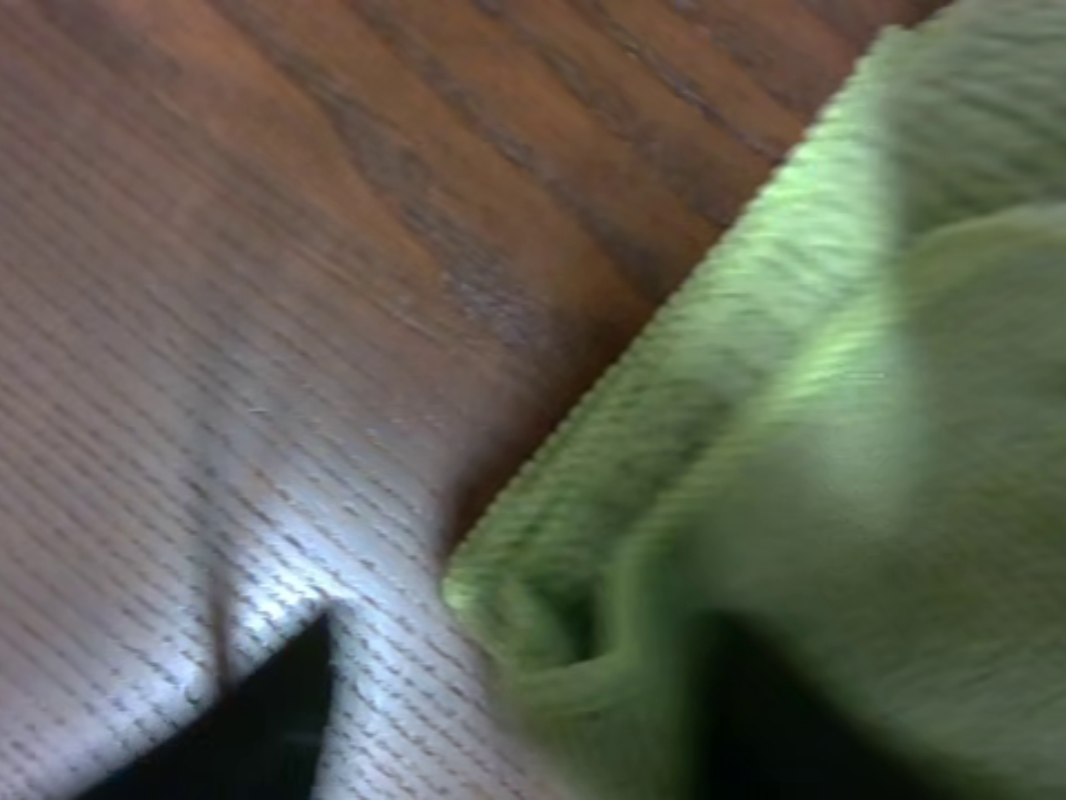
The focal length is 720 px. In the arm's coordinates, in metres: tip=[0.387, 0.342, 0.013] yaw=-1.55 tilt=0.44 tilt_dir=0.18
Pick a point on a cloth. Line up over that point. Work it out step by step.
Cloth: pixel (896, 458)
Spot straight below the gripper: (529, 642)
Offset right in the picture: about 0.052 m
Offset up in the picture: about 0.027 m
Picture right, in the arm's axes = (cos(yaw), sin(yaw)) = (cos(-1.55), sin(-1.55)) = (0.021, -1.000)
Picture up, in the arm's axes = (-sin(yaw), cos(yaw)) = (1.000, 0.021)
Move = offset right * picture right + offset up * picture up = 0.052 * (0.021, -1.000) + 0.027 * (1.000, 0.021) = (0.028, -0.051) m
Target = tip + move = (0.387, 0.342) + (0.028, -0.051) = (0.415, 0.291) m
Distance to move = sqrt(0.028^2 + (-0.051)^2) = 0.058 m
Lined up before moving (within 0.02 m)? 0.058 >= 0.02, so no
